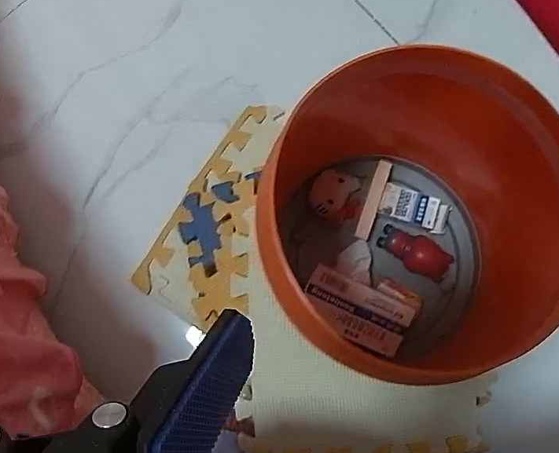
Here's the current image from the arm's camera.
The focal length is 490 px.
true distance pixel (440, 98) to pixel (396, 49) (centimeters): 11
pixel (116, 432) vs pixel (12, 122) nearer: pixel (116, 432)
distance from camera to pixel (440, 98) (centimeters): 38
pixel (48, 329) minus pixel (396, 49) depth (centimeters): 26
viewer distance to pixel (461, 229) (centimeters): 52
